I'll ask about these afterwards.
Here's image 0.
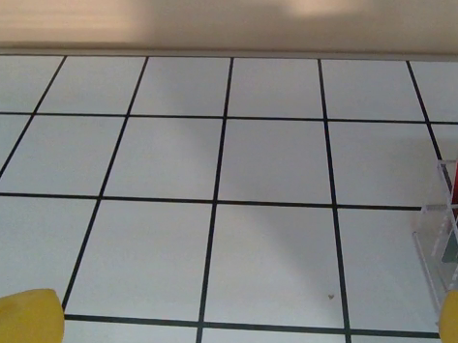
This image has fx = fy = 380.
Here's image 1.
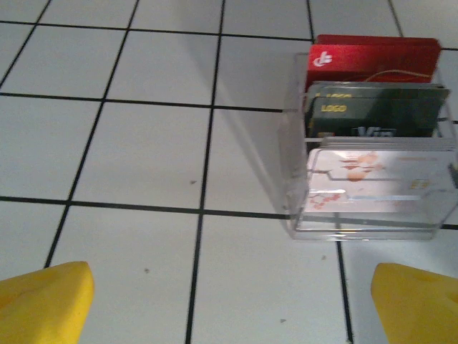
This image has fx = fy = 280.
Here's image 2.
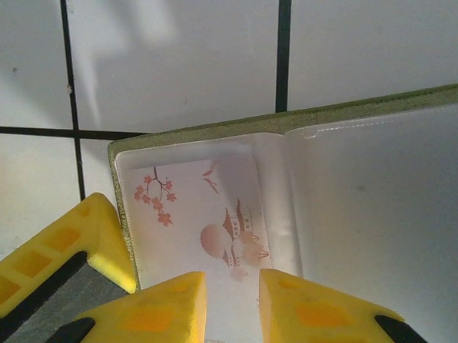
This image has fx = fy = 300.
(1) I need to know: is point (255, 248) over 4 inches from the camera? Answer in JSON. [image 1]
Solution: {"estimate": true}
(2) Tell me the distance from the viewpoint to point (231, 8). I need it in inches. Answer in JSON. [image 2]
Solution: {"estimate_in": 4.0}
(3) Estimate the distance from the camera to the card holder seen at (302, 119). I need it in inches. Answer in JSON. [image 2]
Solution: {"estimate_in": 3.8}
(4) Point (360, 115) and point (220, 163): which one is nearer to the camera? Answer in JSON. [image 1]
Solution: {"estimate": "point (360, 115)"}
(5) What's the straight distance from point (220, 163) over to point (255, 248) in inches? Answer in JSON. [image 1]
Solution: {"estimate_in": 2.8}
